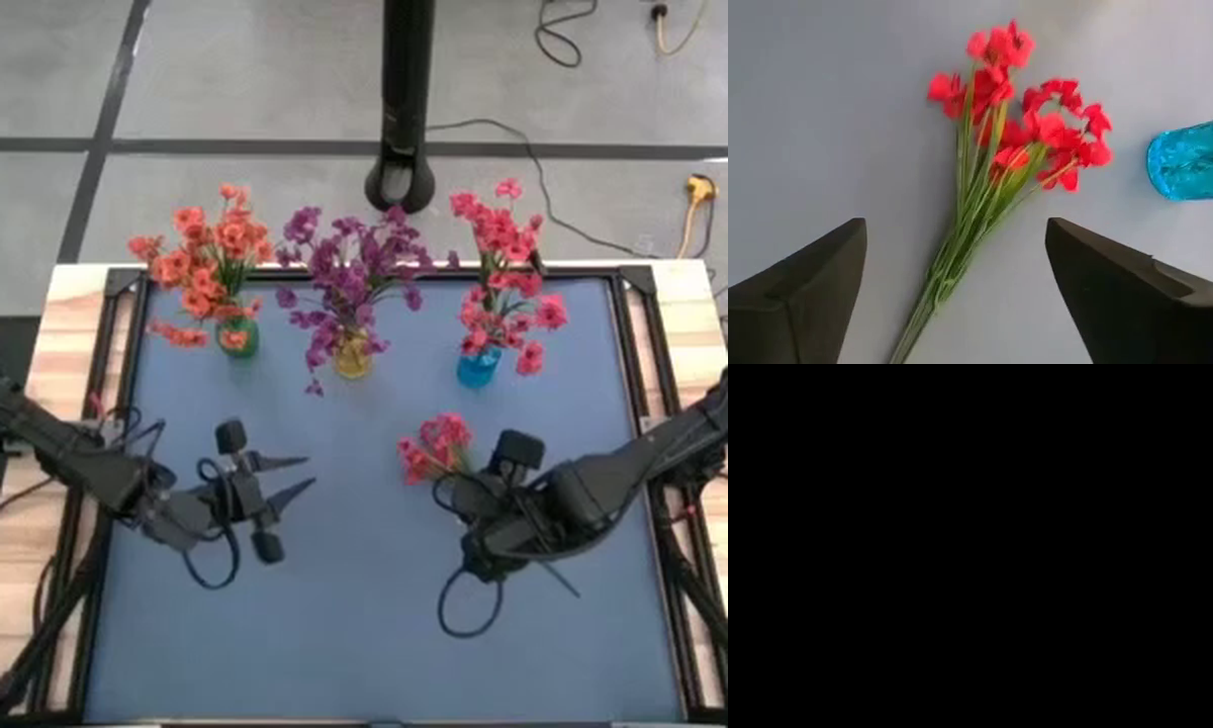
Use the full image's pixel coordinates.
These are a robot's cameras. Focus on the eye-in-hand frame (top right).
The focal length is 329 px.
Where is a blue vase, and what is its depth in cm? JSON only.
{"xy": [1203, 157], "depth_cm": 24.4}
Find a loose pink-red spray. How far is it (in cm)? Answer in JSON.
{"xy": [1052, 130], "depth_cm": 21.8}
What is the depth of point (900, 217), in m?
0.225
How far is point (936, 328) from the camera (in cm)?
22.2
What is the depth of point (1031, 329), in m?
0.239
